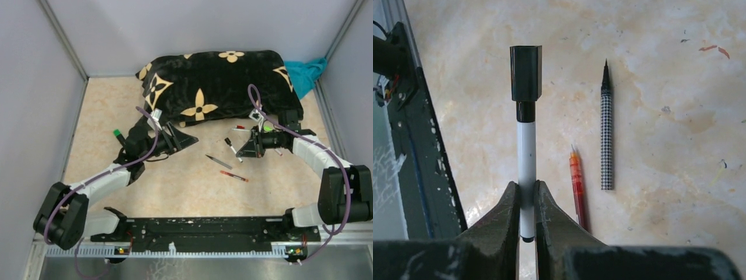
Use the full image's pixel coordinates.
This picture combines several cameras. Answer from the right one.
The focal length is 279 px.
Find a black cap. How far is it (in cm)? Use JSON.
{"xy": [526, 81], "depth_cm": 11.9}
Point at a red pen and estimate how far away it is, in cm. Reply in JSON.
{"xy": [577, 186], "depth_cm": 25.5}
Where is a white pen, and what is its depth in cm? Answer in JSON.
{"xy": [526, 154], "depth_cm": 13.1}
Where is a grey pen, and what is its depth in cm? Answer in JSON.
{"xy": [608, 134], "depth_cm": 24.5}
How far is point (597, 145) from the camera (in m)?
0.258
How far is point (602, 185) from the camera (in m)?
0.240
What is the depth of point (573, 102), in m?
0.281
